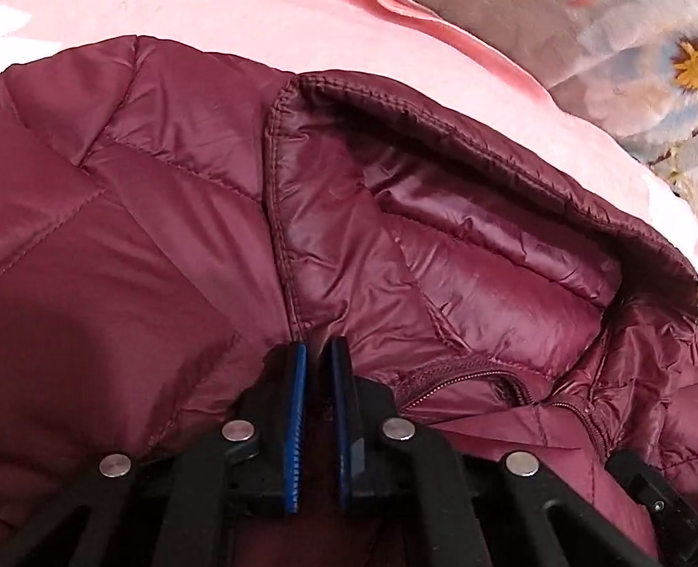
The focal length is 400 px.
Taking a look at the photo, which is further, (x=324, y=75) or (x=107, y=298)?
(x=324, y=75)

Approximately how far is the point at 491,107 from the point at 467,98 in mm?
21

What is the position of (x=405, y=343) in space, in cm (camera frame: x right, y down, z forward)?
(1.9, 2.0, 13.3)

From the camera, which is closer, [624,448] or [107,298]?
[107,298]

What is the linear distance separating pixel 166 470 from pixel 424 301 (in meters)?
0.105

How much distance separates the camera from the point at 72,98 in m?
0.109

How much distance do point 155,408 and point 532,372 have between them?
14.2 centimetres

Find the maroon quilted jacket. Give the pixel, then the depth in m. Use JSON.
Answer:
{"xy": [10, 243], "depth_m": 0.084}

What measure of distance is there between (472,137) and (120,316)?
13.8 cm

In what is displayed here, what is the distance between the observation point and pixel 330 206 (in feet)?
0.449

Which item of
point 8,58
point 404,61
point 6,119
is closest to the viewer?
point 6,119

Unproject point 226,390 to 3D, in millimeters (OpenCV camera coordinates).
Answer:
(-33, 30, 103)

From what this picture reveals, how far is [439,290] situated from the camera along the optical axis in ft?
0.507

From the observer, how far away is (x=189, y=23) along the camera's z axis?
0.598ft

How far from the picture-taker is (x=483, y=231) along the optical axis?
175 millimetres

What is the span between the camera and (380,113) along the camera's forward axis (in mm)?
143

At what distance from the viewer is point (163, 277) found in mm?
106

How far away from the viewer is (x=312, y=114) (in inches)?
5.57
